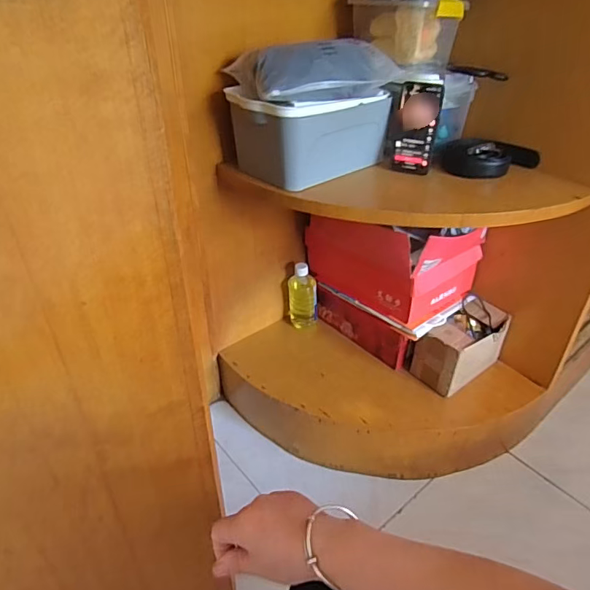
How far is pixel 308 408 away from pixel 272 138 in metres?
0.544

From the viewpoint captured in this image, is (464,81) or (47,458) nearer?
(47,458)

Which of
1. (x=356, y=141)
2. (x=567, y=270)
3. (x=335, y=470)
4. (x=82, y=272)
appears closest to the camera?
(x=82, y=272)

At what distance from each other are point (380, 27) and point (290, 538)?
0.845 meters

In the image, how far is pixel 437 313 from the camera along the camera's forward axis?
1022mm

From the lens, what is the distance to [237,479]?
39.86 inches

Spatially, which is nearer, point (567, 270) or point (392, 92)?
point (392, 92)

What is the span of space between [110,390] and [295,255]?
2.443 ft

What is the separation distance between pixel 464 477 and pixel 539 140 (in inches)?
28.49

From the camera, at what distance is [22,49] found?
0.970ft

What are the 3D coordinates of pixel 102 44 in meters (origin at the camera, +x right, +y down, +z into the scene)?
(-0.122, -0.158, 0.298)

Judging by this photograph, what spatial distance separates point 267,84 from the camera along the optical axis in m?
0.718

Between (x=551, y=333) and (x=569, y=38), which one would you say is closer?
(x=569, y=38)

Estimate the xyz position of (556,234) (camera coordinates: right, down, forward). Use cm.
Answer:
(52.6, -12.1, 93.0)

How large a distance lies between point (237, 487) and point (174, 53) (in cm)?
83.7

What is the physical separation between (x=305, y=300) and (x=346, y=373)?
0.214 m

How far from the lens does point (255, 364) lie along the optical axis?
3.575 feet

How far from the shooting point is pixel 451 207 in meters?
0.852

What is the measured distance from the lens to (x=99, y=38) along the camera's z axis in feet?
0.971

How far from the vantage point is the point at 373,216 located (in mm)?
746

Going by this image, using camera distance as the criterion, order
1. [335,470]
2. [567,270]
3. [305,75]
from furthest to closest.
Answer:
1. [335,470]
2. [567,270]
3. [305,75]

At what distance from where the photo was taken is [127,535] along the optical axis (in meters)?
0.622

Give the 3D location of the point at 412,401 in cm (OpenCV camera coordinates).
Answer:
(25.3, 22.9, 99.8)
